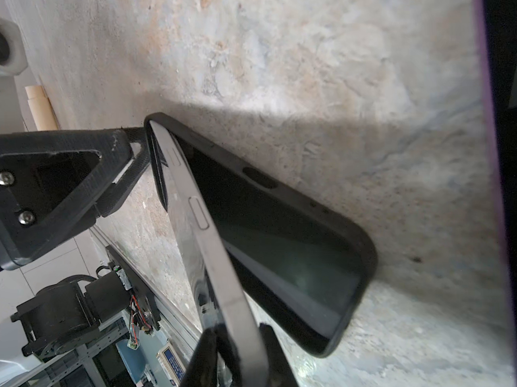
Q: Right or left — which way should the gripper go to back away from the case at [310, 263]?
A: Left.
Q: Should the gripper go up or down in the frame to retreat from the case at [310, 263]?
A: Down.
Q: Would a 4 centimeters advance of the gripper push its fingertips past the spot where they're even with the case at [310, 263]?
A: Yep.
